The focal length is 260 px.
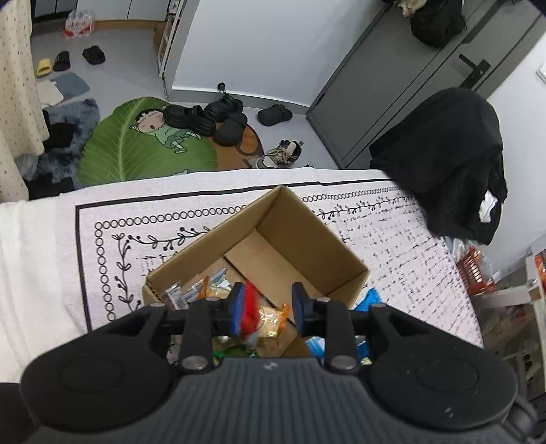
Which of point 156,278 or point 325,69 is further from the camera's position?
point 325,69

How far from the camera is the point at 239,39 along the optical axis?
0.934 m

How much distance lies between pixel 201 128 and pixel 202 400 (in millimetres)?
1112

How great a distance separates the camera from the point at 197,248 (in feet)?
0.728

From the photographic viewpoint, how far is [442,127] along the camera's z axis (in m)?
0.491

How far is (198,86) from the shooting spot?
3.613 ft

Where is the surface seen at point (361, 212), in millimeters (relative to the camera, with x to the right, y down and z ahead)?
(185, -30, 487)

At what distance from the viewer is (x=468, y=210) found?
554mm

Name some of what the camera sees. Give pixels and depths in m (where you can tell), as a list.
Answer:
- red-topped clear packet (254, 307)
- cloth-covered table (392, 232): 0.491 m
- black garment (454, 164): 0.471 m
- green leaf mat (136, 146): 0.864 m
- open cardboard box (307, 239): 0.315 m

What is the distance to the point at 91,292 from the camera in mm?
222

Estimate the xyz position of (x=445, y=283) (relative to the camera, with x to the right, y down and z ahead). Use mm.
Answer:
(426, 135, 497)

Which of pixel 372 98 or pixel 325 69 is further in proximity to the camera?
pixel 325 69

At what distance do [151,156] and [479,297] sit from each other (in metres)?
1.271

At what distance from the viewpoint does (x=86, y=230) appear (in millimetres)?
248

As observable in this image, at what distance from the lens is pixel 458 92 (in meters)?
0.494

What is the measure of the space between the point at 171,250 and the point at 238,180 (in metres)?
0.155

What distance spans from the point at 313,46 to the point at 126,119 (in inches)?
39.33

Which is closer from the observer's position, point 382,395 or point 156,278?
point 382,395
